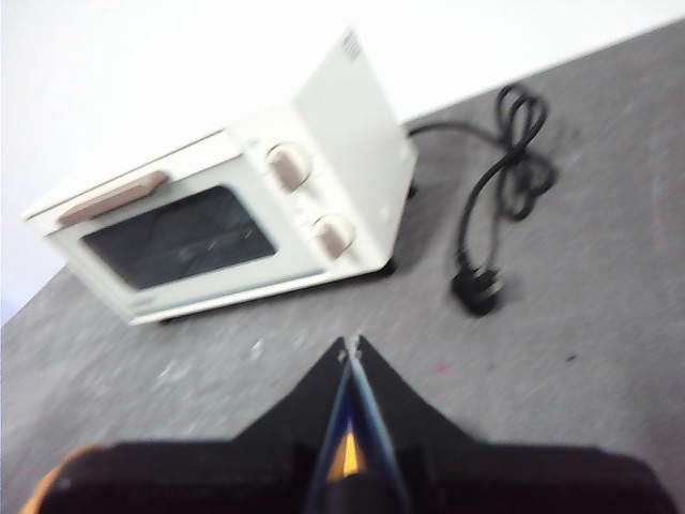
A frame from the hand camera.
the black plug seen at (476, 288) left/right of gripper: right
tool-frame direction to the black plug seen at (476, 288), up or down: down
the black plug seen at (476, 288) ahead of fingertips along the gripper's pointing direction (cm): 21.7
